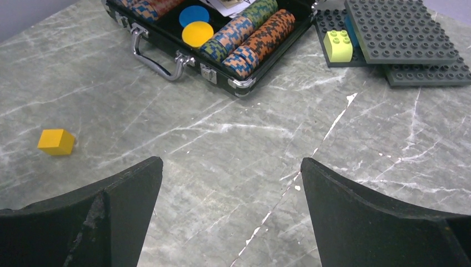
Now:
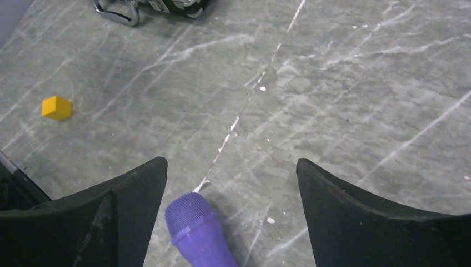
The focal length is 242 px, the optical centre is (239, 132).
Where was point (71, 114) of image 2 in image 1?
[72, 153]
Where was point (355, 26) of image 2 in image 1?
[381, 154]
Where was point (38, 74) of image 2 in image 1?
[37, 92]
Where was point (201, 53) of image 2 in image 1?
[240, 133]
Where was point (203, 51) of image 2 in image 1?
[241, 131]
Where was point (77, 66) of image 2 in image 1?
[93, 99]
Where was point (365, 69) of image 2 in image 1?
[389, 195]
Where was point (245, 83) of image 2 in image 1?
[280, 177]
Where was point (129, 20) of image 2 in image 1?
[168, 74]
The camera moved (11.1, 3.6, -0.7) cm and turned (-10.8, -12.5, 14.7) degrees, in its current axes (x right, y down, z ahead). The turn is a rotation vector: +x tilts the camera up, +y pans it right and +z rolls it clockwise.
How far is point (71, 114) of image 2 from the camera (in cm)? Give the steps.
Same point in image 1: (72, 153)
Lens distortion: small
With the camera's turn undone = (72, 153) rotated by (10.8, 12.5, -14.7) degrees = (145, 138)
Shift in x = 145 - 71 = 74 px
Pixels from centre = 145 - 239 = -94 px
Depth = (focal length · move right - pixels from centre · move ahead) / shift = (242 · 11.1 - (-94) · (-0.7)) / 74 = (2686.2 - 65.8) / 74 = 2620.4 / 74 = 35.4 cm
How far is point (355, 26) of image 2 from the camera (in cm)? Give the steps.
Same point in image 1: (381, 154)
Lens distortion: small
With the camera's turn undone = (381, 154) rotated by (10.8, 12.5, -14.7) degrees = (462, 57)
Shift in x = 462 - 355 = 107 px
Pixels from centre = 462 - 239 = 223 px
Depth = (focal length · move right - pixels from centre · move ahead) / shift = (242 · 11.1 - 223 · (-0.7)) / 107 = (2686.2 - (-156.1)) / 107 = 2842.3 / 107 = 26.6 cm
